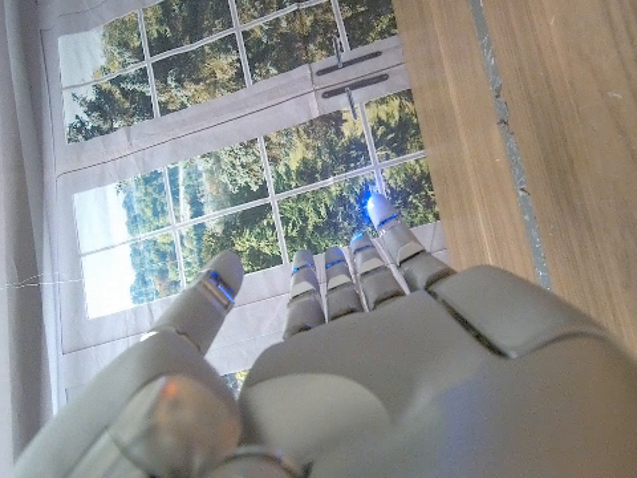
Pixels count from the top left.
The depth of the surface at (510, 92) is 0.238 m.
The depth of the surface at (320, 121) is 0.555 m.
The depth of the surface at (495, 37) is 0.245 m.
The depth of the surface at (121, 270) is 0.580 m.
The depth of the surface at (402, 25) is 0.506 m.
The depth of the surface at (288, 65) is 0.578 m.
